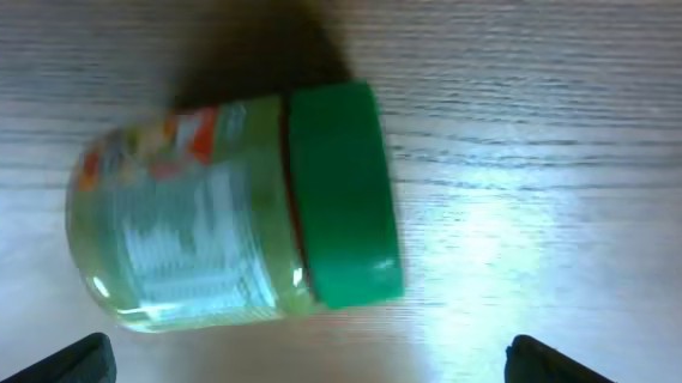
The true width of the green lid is 0.9 inches.
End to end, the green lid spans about 2.4 inches.
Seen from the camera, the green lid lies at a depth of 3.6 inches.
